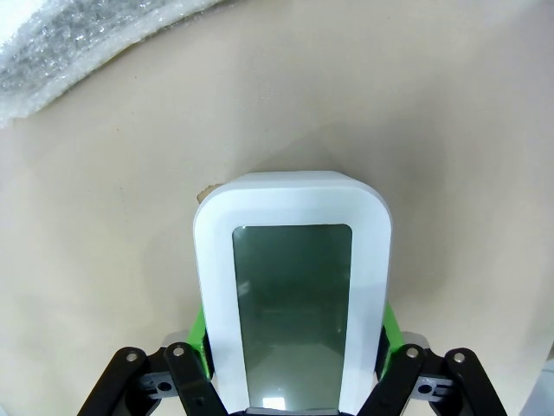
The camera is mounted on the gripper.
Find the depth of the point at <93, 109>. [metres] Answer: 0.141 metres.
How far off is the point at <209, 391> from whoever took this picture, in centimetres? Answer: 7.9 centimetres.
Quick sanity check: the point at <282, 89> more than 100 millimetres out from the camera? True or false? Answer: True.
